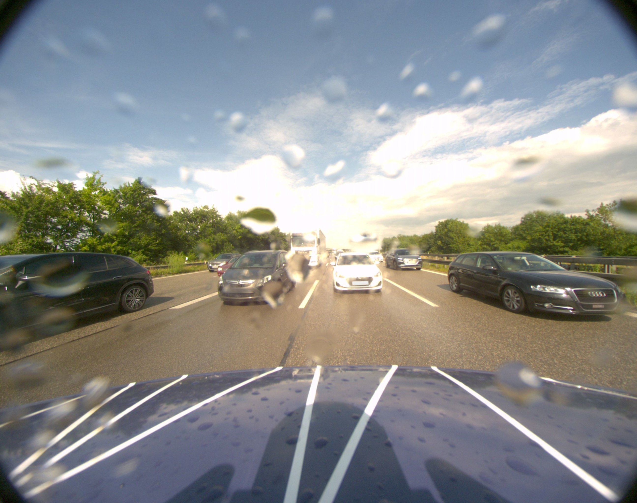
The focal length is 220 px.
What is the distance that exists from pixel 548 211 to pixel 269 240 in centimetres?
5708

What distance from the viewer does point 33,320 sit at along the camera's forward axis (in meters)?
4.08

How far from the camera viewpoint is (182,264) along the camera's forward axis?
18.9 m

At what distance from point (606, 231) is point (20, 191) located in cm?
6162

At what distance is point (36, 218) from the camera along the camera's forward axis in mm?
14200

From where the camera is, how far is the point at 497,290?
5571 millimetres

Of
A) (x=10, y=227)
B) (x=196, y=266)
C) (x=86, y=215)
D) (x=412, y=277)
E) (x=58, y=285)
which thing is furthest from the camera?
(x=196, y=266)

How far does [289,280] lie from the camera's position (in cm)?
863

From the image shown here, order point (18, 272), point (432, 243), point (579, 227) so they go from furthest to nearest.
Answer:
1. point (432, 243)
2. point (579, 227)
3. point (18, 272)

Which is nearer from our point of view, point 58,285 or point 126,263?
point 58,285

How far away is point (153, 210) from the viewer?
21.6 m

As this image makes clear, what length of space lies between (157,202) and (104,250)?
234 inches

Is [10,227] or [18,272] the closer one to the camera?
[18,272]

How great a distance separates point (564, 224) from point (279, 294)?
4355 cm

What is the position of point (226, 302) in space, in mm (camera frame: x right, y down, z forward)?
(-2559, 1326, 6165)

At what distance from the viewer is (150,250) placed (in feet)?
68.2

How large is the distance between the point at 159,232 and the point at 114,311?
20202mm

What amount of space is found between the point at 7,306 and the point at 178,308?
3.46 metres

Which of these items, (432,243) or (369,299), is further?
(432,243)

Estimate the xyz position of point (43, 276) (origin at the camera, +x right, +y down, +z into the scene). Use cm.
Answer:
(-570, 46, 462)

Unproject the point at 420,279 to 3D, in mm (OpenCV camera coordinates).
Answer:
(5438, 1362, 12082)

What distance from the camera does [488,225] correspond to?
48630mm

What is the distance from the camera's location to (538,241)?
1357 inches
